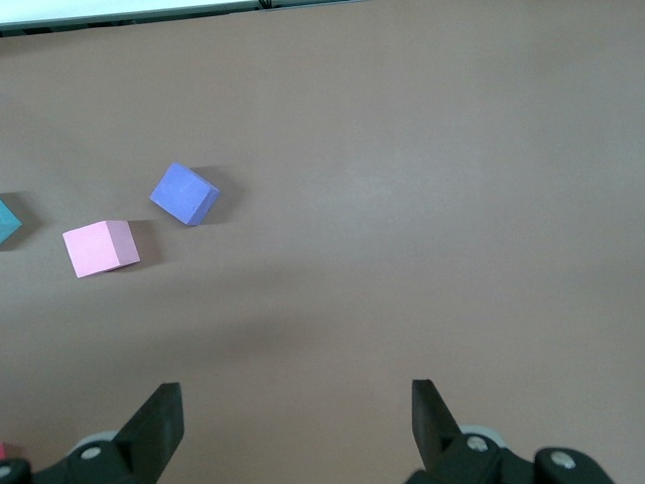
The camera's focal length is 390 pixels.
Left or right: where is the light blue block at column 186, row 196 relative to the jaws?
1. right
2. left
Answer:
2.
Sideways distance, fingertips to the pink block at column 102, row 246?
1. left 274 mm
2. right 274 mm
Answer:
1.
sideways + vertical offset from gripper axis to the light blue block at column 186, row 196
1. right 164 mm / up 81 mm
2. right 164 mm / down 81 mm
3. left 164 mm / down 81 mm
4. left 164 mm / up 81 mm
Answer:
4.
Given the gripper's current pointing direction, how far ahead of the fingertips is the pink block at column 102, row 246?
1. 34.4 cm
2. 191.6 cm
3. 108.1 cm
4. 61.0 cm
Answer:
1.
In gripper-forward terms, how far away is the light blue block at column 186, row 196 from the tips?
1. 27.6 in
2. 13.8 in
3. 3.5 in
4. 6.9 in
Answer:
2.
